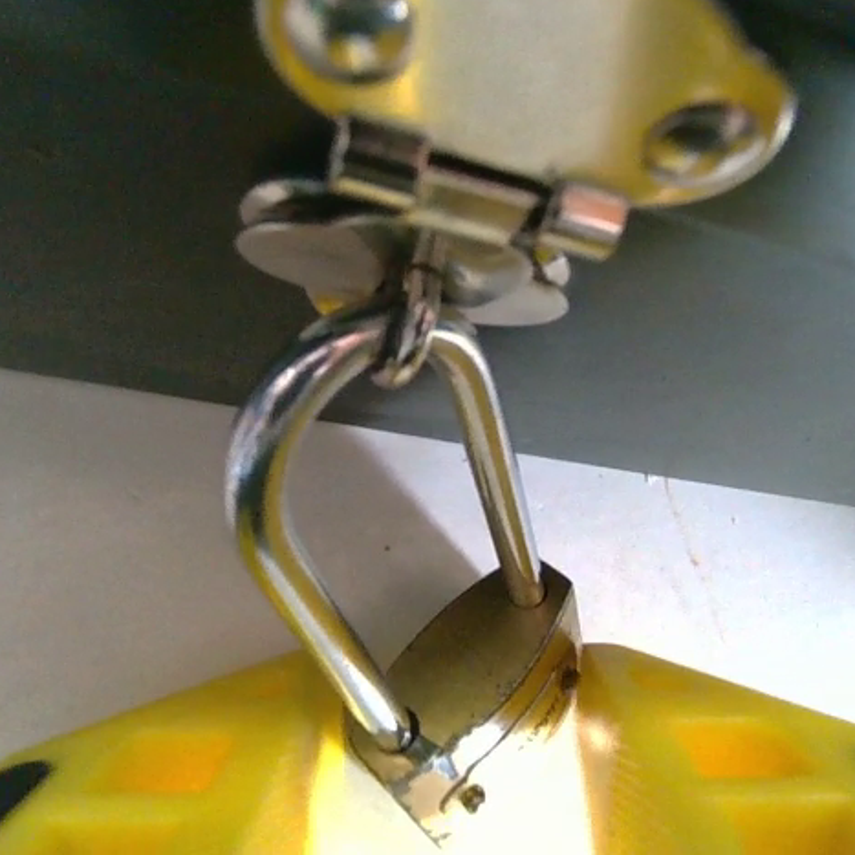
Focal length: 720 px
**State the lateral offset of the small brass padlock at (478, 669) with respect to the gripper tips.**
0.1 inches to the right.

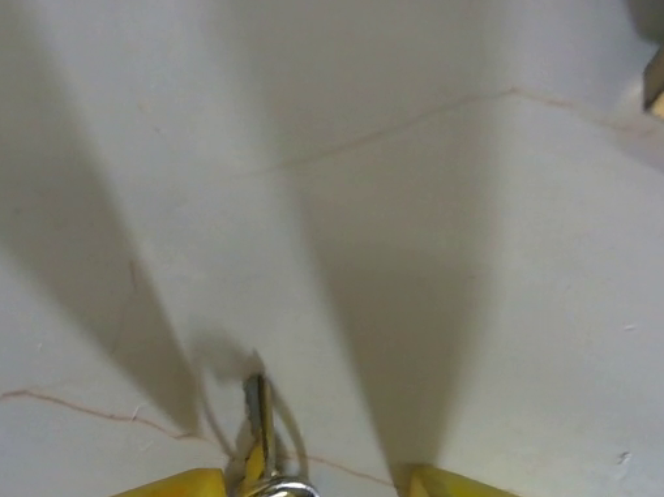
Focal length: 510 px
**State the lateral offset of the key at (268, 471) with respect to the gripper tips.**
0.4 inches to the left.

